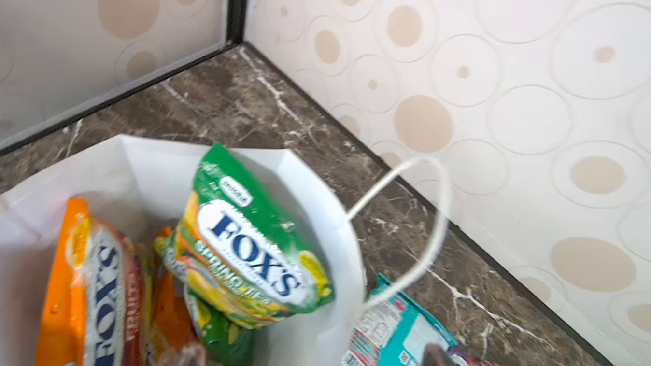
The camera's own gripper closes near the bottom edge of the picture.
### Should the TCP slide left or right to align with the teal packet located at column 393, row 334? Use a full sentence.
From the hand's current position, the teal packet located at column 393, row 334 is to the right.

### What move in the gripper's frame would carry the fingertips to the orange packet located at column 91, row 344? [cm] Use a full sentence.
Shift 13.1 centimeters to the left, 8.3 centimeters down and 7.2 centimeters forward.

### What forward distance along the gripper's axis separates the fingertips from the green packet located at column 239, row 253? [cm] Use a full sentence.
The gripper's remaining advance to be level with the green packet located at column 239, row 253 is 12.2 centimeters.

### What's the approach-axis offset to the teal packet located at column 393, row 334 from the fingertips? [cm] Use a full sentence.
The along-axis distance from the fingertips to the teal packet located at column 393, row 334 works out to 23.7 centimeters.

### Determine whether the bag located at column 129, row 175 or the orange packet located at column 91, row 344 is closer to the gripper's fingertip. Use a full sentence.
Comparing distances from the fingertips to the bag located at column 129, row 175 and to the orange packet located at column 91, row 344, the shorter one belongs to the orange packet.

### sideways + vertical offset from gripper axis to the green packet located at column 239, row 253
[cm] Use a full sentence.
It's 4.9 centimeters to the left and 6.0 centimeters down in the gripper's frame.

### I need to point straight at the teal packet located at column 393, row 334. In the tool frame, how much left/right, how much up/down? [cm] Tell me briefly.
It's 11.4 centimeters to the right and 28.0 centimeters down.

